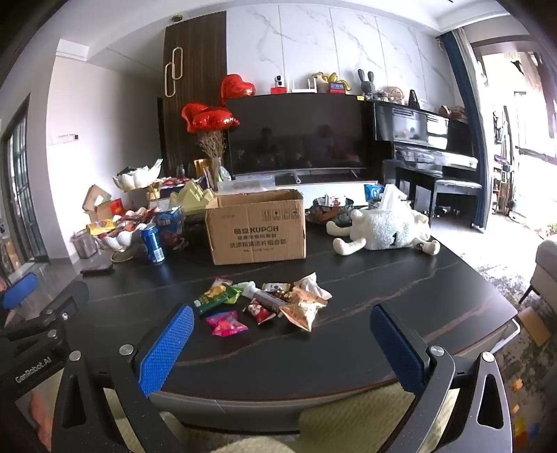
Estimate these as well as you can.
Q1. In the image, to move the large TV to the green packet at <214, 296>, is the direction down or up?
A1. down

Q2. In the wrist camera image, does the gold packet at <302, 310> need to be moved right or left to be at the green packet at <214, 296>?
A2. left

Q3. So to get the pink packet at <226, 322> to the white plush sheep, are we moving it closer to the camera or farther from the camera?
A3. farther

